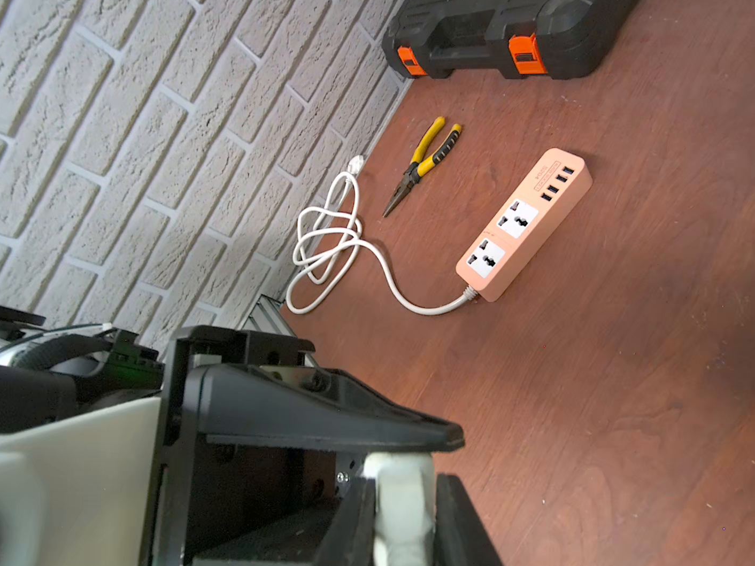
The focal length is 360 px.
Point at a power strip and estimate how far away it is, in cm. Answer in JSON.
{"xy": [556, 183], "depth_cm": 36.4}
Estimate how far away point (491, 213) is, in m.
0.439
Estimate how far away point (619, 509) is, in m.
0.270
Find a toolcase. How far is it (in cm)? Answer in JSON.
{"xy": [520, 26], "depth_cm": 40.7}
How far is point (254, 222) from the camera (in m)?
0.635
